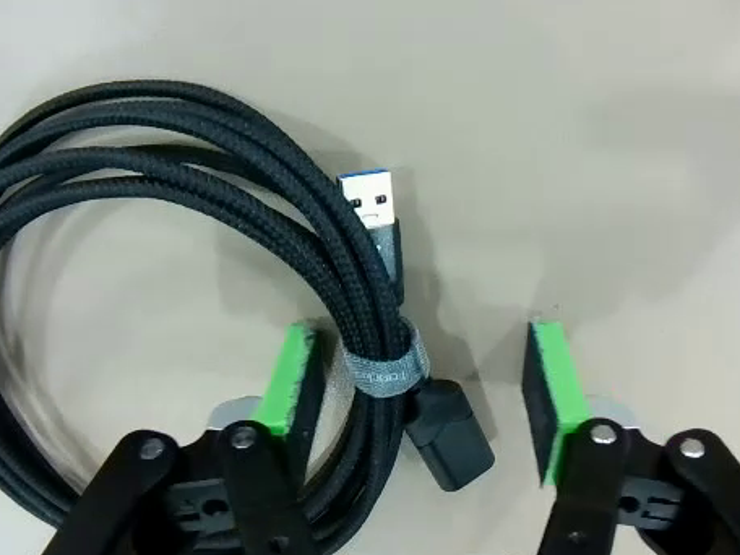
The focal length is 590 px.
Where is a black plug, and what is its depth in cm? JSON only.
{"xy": [442, 425], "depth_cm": 14.5}
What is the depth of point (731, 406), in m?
0.16
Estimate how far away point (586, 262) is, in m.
0.15
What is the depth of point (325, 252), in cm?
13.2
